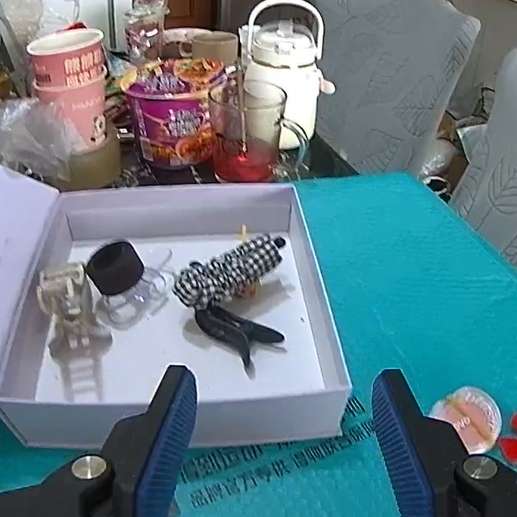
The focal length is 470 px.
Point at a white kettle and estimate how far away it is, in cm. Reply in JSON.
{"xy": [283, 54], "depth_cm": 52.2}
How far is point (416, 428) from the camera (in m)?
0.091
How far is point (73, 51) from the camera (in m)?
0.413
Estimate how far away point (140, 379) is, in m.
0.321
